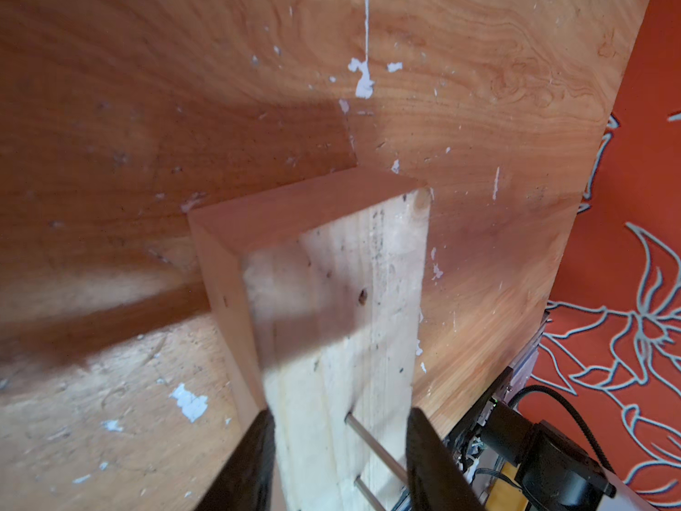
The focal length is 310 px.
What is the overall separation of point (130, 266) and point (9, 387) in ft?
0.132

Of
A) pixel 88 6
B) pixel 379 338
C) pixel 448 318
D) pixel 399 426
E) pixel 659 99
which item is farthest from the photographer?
pixel 659 99

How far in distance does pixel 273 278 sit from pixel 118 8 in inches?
2.82

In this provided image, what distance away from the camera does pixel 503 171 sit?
264 millimetres

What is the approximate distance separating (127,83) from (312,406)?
10.7 centimetres

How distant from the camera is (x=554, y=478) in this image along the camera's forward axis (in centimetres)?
38.7

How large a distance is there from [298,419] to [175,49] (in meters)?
0.112

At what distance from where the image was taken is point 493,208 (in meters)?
0.272

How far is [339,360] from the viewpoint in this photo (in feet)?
0.368

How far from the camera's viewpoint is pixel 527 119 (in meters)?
0.264

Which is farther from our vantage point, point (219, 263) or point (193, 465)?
point (193, 465)

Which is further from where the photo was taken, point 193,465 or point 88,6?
point 193,465

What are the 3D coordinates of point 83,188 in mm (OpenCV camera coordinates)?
(-67, -16, 80)

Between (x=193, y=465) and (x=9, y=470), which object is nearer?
(x=9, y=470)

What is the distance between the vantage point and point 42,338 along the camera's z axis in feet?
0.275

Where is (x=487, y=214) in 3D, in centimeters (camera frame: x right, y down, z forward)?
(12.8, -3.3, 26.8)

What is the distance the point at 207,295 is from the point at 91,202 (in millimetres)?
45

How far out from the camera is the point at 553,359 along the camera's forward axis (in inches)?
27.33

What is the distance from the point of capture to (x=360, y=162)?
0.475 ft

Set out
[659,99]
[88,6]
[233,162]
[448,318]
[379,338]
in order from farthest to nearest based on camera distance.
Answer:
[659,99] → [448,318] → [379,338] → [233,162] → [88,6]

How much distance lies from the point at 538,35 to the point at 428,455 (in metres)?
0.286

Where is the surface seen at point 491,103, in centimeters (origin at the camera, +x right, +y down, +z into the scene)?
(10.6, -9.9, 21.4)

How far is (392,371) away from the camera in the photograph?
143 mm
